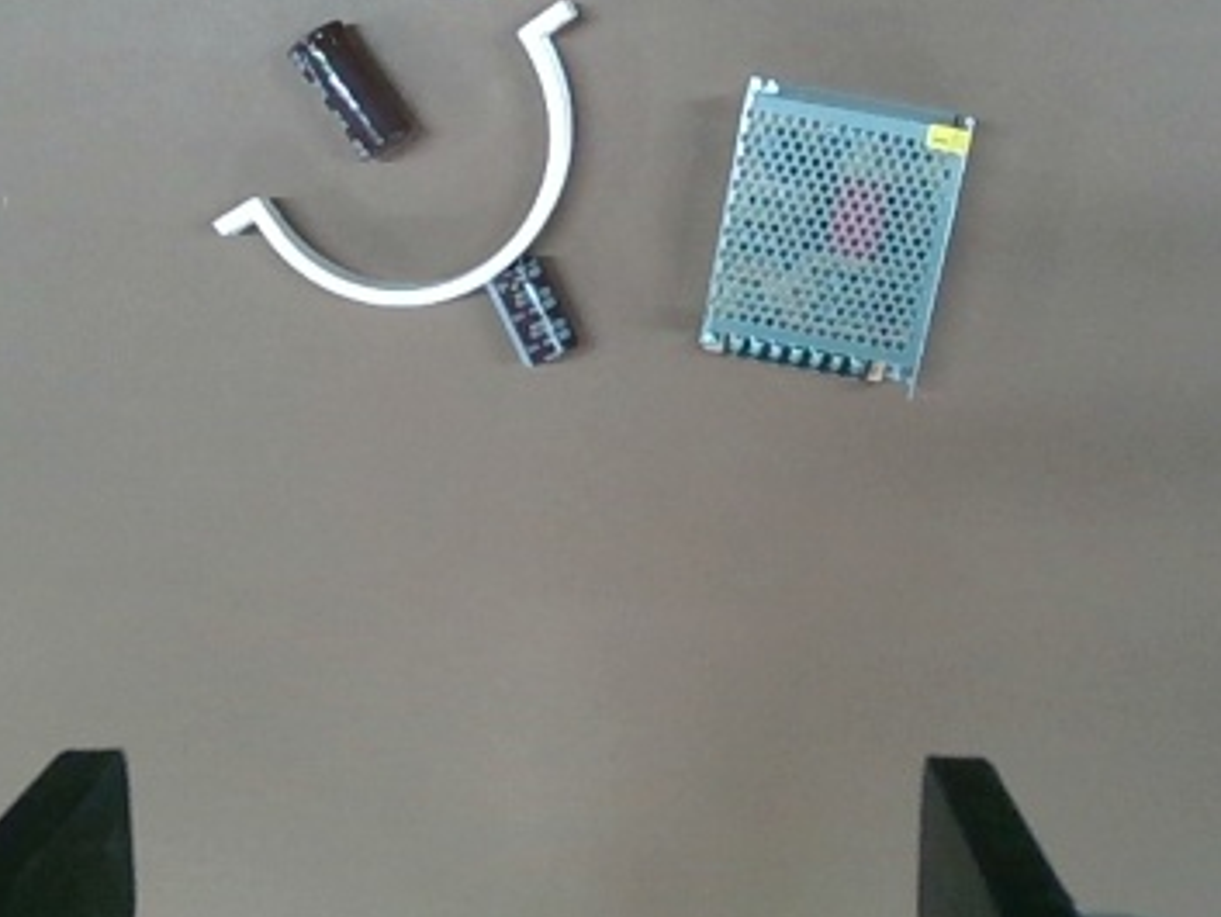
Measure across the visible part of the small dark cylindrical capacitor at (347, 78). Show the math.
Physical size ≈ 6.6 cm
Edge pixels: (312, 31), (399, 148)
Size in pixels = √((399 − 312)² + (148 − 31)²) = 146 px
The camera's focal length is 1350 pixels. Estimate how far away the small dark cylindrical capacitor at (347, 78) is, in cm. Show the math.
Distance from the camera = focal length × physical size / size in pixels = 1350 × 6.6 / 146 = 61.0 cm
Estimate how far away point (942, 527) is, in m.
0.66
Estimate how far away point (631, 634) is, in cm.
68.5
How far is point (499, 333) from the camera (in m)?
0.66
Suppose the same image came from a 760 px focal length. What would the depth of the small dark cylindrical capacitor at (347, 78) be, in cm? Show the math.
Distance from the camera = focal length × physical size / size in pixels = 760 × 6.6 / 146 = 34.4 cm
